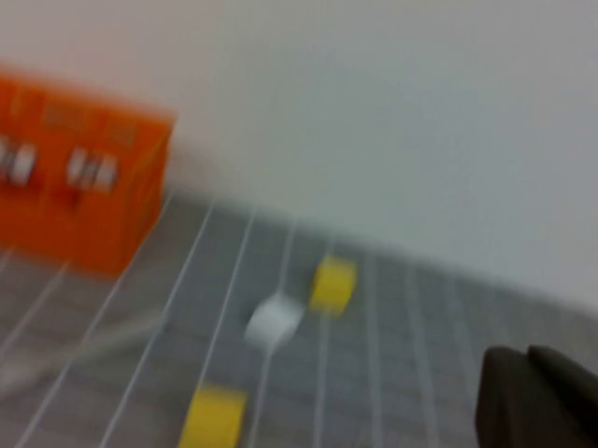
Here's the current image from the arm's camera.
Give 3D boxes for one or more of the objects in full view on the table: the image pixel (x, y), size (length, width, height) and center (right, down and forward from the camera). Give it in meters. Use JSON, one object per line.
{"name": "white block", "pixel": [275, 321], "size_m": [0.068, 0.035, 0.027], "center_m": [-0.012, 0.083, 0.500]}

